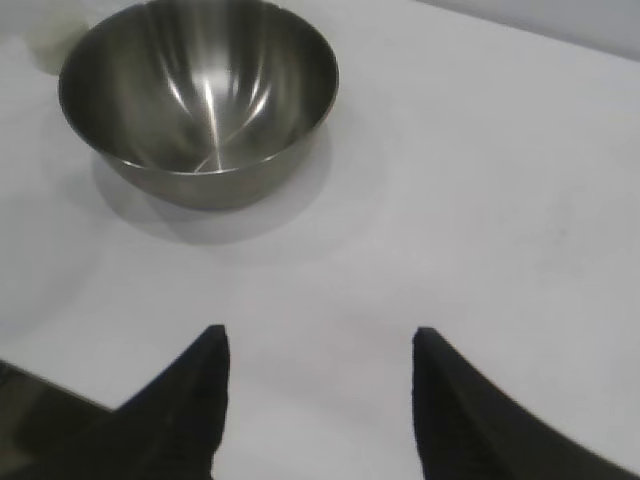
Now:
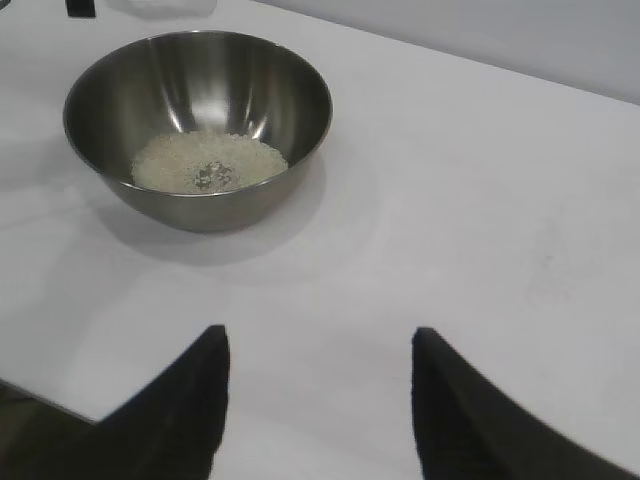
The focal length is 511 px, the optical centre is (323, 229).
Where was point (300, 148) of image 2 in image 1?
[306, 119]
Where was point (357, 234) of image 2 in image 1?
[366, 209]
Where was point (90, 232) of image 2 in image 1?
[92, 211]
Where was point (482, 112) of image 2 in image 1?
[497, 76]
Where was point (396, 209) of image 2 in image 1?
[407, 182]
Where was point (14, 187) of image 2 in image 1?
[13, 165]
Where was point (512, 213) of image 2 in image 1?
[528, 184]
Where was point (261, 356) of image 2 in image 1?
[270, 337]
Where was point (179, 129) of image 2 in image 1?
[180, 100]
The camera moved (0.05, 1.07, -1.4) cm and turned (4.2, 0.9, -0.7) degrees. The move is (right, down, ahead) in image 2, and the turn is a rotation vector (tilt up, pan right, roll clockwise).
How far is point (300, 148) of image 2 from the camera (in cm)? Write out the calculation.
Same point in image 1: (306, 119)
Lens distortion: small
Without the rotation = (306, 119) rotated by (-4.2, -0.9, 0.7) degrees = (299, 157)
Disparity in y = 157 − 148 = 9 px, too small to triangulate
Depth by eye ≈ 47.1 cm
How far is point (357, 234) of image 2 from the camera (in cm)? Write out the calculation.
Same point in image 1: (366, 209)
Lens distortion: small
Without the rotation = (366, 209) rotated by (-4.2, -0.9, 0.7) degrees = (358, 247)
Disparity in y = 247 − 234 = 13 px
Pixels from centre = 247 − 229 = 18 px
Depth = (focal length × move down − pixels from centre × move ahead) / disparity = (511 × 1.07 − 18 × (-1.4)) / 13 = (546.77 − (-25.2)) / 13 = 571.97 / 13 = 44.0 cm
